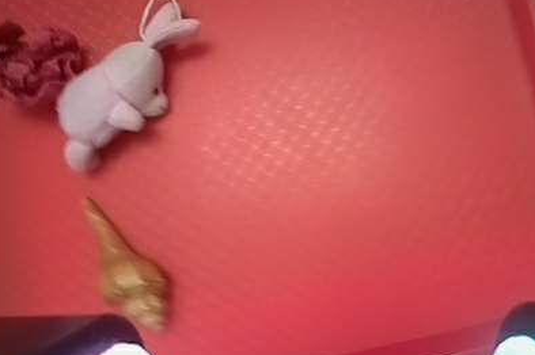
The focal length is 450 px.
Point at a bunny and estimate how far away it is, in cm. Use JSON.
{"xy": [116, 95], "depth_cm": 23.3}
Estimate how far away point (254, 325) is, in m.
0.262
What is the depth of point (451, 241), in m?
0.258
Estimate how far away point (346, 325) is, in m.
0.260
